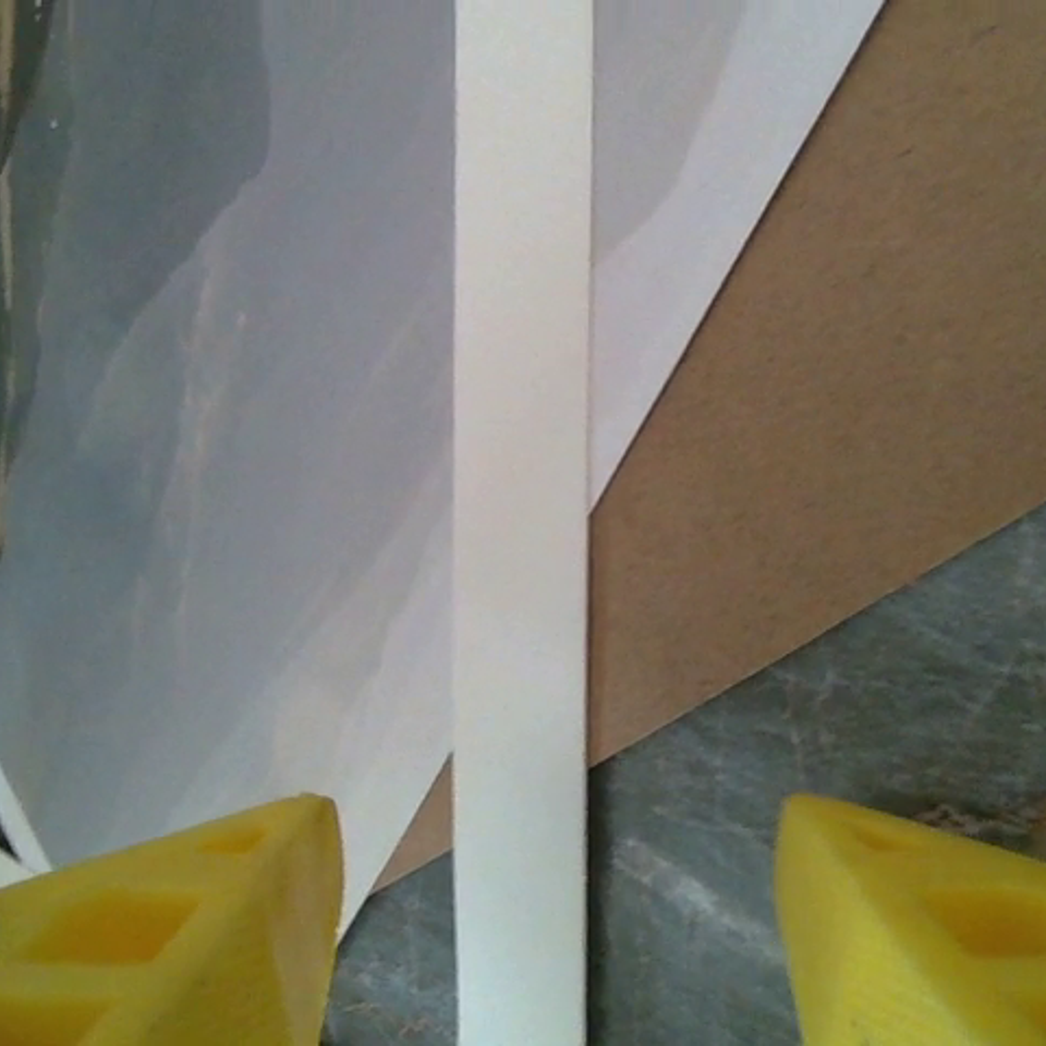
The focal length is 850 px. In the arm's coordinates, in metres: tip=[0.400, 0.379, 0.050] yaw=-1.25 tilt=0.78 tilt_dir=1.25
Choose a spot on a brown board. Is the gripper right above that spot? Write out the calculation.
Brown board: at (979, 295)
Where the gripper would land: (675, 777)
Error right in the image ≈ 0.037 m
Error up in the image ≈ 0.058 m
Image right, in the arm's axes = (cos(yaw), sin(yaw)) = (cos(-1.25), sin(-1.25)) = (0.315, -0.949)
Image up, in the arm's axes = (-sin(yaw), cos(yaw)) = (0.949, 0.315)
Move = error right · image right + error up · image up = 0.037 · (0.315, -0.949) + 0.058 · (0.949, 0.315) = (0.067, -0.017) m
New position = tip + move = (0.400, 0.379) + (0.067, -0.017) = (0.467, 0.362) m
Length of the move = √(0.067² + (-0.017)²) = 0.069 m
Lined up (within 0.02 m)? 0.069 ≥ 0.02, so no
